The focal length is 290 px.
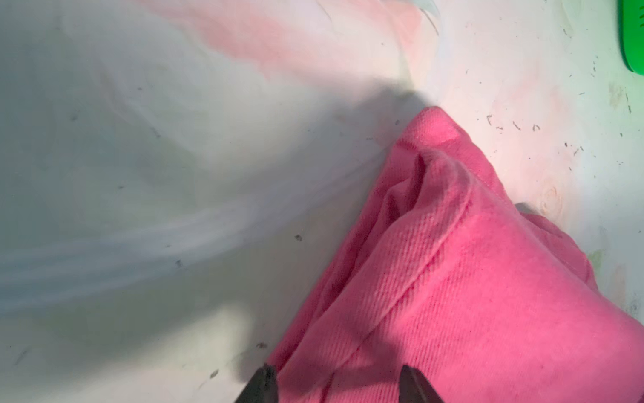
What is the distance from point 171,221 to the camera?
0.379 feet

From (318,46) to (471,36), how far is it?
0.370 ft

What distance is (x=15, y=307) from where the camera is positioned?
9.8cm

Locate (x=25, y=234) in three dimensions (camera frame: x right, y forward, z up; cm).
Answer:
(-9.7, 9.9, -1.0)

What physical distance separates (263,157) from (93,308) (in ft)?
0.265

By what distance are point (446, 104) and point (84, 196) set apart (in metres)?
0.183

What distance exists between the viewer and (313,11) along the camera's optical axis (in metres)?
0.139

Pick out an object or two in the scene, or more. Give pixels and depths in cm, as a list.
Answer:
- long pants (489, 311): 10.5 cm

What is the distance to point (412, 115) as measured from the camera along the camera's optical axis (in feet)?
0.537

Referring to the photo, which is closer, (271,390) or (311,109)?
(271,390)

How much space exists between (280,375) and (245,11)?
13.7cm

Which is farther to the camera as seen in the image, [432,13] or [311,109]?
[432,13]

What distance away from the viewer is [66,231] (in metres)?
0.103

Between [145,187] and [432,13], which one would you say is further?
[432,13]

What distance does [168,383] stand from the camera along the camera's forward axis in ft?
0.376

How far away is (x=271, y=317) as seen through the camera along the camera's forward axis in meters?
0.131

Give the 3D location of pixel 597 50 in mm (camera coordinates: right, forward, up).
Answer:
(254, 253, 129)

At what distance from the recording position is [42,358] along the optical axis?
100mm
